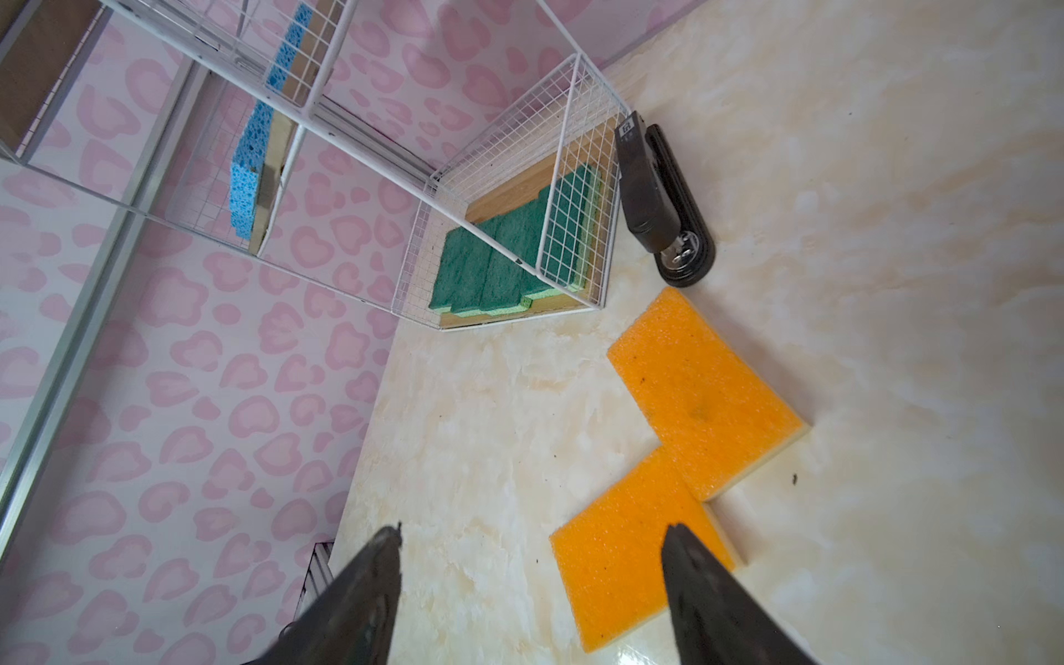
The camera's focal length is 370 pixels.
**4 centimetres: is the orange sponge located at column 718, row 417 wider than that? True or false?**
true

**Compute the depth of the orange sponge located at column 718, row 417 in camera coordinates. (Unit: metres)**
0.216 metres

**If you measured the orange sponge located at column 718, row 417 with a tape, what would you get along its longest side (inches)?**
4.5 inches

